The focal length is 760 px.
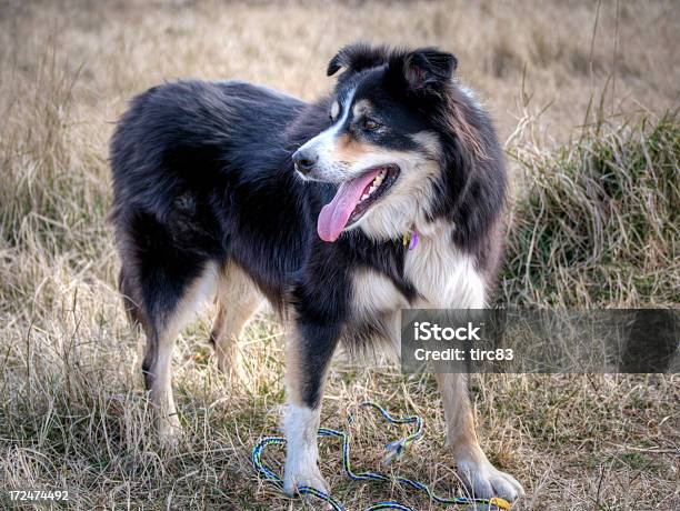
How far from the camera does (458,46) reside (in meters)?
8.72

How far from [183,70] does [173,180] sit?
172 inches

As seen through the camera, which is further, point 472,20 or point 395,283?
point 472,20

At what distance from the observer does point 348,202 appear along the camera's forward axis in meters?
2.93

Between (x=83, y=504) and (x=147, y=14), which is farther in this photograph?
(x=147, y=14)

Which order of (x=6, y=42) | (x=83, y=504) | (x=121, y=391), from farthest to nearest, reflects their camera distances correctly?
(x=6, y=42) > (x=121, y=391) > (x=83, y=504)

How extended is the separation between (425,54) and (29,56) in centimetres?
544

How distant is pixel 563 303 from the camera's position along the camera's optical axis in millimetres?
4152

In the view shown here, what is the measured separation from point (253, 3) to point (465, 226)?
9725 mm

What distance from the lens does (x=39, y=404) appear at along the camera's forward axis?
3.41 metres

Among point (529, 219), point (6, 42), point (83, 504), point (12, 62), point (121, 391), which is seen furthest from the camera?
point (6, 42)

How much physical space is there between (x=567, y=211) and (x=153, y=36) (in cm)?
668

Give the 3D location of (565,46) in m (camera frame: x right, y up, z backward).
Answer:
(2.41, 2.24, -8.14)

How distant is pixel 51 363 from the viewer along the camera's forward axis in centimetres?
350

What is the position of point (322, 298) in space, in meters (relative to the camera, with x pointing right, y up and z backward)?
(-0.07, -0.17, -3.08)

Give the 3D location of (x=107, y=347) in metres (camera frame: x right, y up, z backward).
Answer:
(-1.17, -0.46, -3.83)

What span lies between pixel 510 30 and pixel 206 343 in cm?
580

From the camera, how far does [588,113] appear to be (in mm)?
4648

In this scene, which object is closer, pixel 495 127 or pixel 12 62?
pixel 495 127

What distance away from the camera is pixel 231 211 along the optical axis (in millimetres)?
3539

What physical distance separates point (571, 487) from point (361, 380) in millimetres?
1203

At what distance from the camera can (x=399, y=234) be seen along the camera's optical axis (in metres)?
3.01

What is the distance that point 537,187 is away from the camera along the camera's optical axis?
4.49 meters
